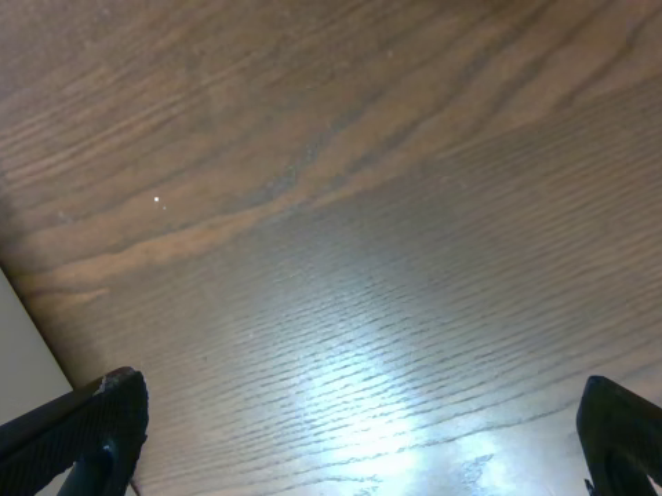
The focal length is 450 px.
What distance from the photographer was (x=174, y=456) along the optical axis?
310mm

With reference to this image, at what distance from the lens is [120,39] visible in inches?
9.98

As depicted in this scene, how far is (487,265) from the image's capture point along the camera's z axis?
0.246m

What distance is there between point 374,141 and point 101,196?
16.8 cm

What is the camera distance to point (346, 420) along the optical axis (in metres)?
0.282

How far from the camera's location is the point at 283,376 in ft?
0.927

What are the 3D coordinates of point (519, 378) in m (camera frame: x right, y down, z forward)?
(0.111, 0.077, 0.257)

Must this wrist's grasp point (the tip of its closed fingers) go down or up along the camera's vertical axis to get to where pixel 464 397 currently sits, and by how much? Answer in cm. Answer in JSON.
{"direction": "down", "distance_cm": 5.6}

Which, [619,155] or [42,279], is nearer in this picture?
[619,155]

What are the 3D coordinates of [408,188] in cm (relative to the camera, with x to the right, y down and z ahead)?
(4.3, -3.3, 24.4)

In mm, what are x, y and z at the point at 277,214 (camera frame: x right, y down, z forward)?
(-30, -19, 260)

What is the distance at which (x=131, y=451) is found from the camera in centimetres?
9.4

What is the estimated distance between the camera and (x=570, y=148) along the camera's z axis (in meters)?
0.225

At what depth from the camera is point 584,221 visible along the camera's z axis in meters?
0.231

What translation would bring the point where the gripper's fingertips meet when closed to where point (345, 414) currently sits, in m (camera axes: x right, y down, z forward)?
(0.004, 0.070, 0.186)

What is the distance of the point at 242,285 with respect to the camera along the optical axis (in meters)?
0.274

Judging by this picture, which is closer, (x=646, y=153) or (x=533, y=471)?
(x=646, y=153)

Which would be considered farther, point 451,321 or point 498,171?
point 451,321

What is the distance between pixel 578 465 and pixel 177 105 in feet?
1.044

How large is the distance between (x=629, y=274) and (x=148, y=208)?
0.908 feet

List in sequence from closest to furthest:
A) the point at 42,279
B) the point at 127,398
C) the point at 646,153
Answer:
the point at 127,398 → the point at 646,153 → the point at 42,279

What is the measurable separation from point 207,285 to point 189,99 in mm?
109

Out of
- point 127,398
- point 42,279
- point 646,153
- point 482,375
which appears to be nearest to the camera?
point 127,398

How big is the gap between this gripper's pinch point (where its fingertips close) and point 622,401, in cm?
5.1

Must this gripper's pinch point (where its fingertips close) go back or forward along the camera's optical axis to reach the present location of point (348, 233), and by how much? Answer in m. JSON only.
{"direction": "forward", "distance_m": 0.160}

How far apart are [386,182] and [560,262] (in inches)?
4.14

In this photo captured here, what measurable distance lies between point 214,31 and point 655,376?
0.312 m
